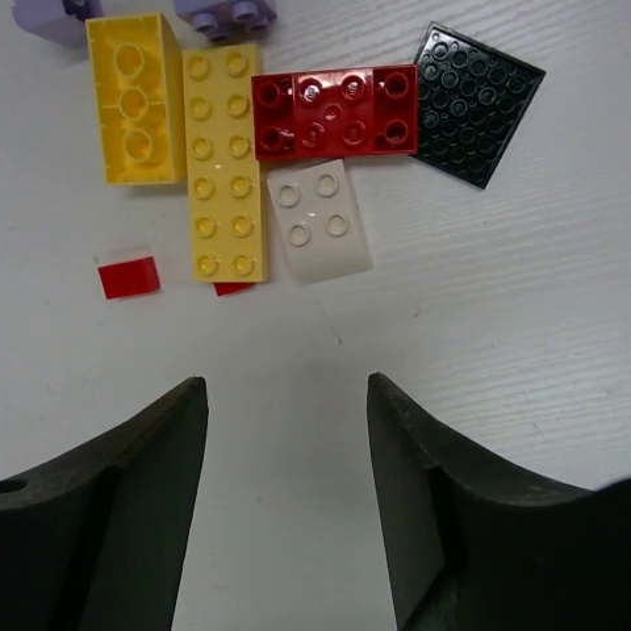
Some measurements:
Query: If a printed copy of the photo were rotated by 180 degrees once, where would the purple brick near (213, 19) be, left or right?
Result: right
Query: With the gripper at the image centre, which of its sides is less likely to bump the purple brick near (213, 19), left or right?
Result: right
